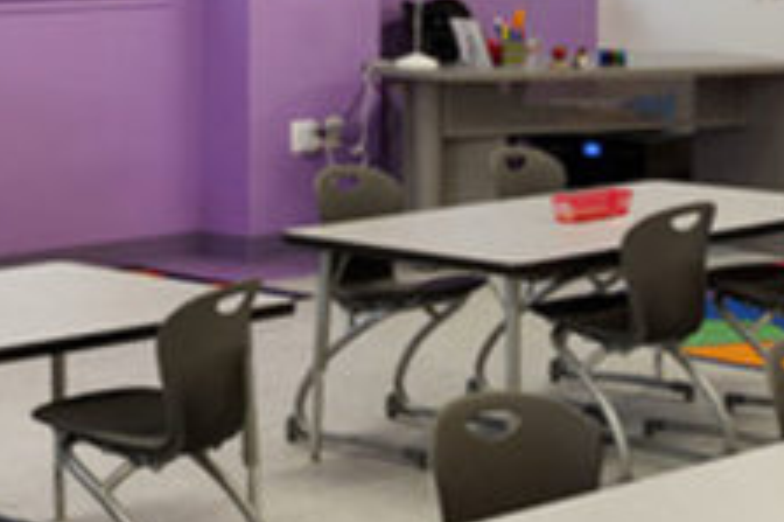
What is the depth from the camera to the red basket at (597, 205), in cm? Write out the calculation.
Edges: (554, 209), (632, 198)
Physical span across the line of sight ≈ 21.4 cm
Apparent span = √((632 - 554)² + (209 - 198)²) = 79 px
Focal length ≈ 2600 px
Depth = focal length · physical span / apparent span = 2600 · 21.4 / 79 = 704.3 cm
